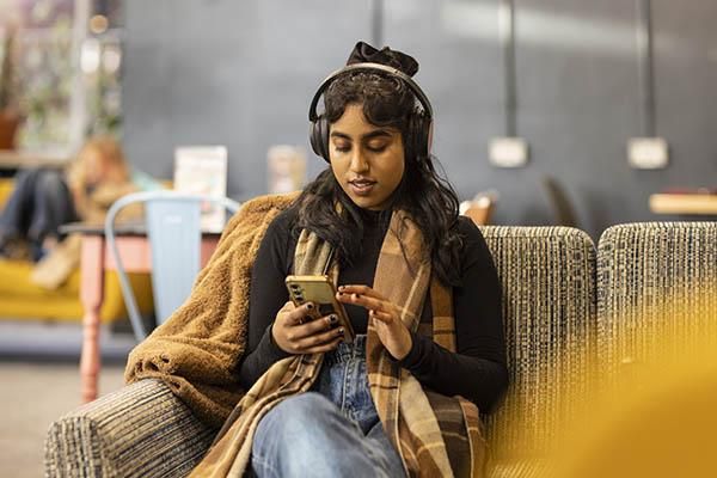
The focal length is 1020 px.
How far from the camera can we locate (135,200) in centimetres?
310

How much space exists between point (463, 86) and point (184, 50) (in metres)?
1.52

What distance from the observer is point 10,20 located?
24.6ft

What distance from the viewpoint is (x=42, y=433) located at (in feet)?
11.4

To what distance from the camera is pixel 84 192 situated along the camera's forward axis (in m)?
5.37

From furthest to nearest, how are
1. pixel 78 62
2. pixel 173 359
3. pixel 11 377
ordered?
pixel 78 62 → pixel 11 377 → pixel 173 359

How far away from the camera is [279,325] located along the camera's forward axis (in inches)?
58.9

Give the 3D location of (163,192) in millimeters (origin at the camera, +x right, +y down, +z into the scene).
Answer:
(-594, -140, 3109)

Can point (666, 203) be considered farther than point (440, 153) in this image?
No

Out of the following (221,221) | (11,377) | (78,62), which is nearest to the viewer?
(221,221)

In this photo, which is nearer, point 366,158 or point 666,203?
point 366,158

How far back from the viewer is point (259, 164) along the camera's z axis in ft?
17.6

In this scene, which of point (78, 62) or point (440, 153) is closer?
point (440, 153)

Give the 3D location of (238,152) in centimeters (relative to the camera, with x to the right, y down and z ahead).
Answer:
(-63, -46, 540)

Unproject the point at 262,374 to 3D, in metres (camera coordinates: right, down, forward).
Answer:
(-0.15, 0.21, 1.59)

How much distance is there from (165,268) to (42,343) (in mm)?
3010

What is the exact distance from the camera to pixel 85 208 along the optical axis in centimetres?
540

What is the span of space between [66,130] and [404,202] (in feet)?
20.1

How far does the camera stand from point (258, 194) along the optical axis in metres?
5.38

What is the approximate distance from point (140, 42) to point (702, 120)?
2.94 m

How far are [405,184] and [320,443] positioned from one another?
54cm

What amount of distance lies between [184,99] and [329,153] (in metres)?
3.96

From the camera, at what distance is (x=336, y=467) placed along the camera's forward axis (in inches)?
49.6
